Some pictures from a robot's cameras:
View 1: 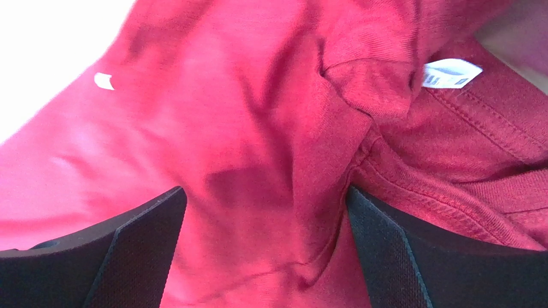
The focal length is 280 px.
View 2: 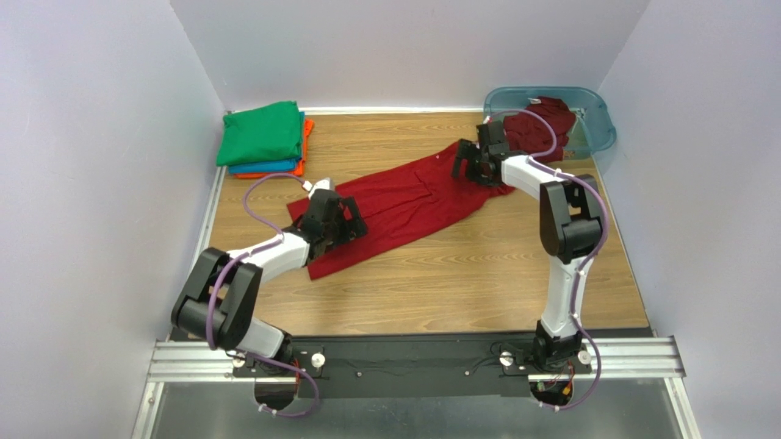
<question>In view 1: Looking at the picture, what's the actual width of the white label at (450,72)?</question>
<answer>Close to 1.3 cm.</answer>
